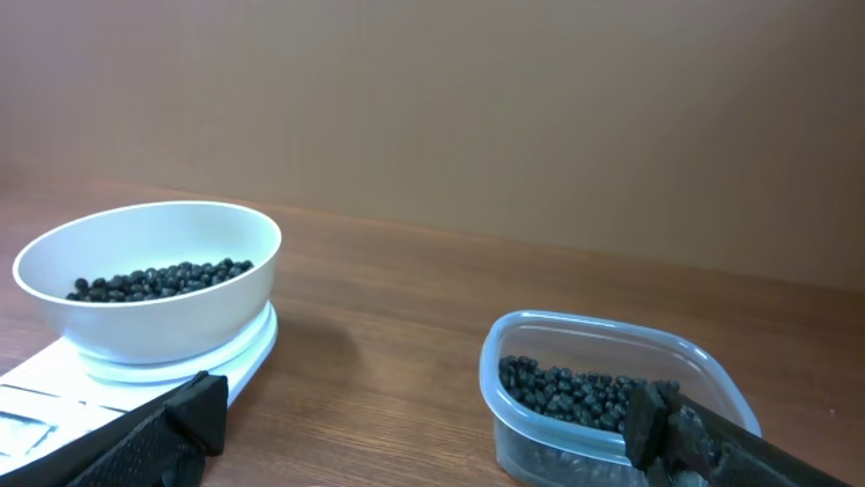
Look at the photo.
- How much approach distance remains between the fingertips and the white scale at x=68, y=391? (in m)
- Roughly 0.148 m.
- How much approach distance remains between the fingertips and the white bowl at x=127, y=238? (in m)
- Roughly 0.262 m.
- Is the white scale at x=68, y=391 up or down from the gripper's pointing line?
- It's down.
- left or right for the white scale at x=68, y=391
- Going by the photo, left.
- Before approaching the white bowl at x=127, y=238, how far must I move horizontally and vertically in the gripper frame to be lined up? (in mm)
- It's 256 mm to the left and 79 mm down.
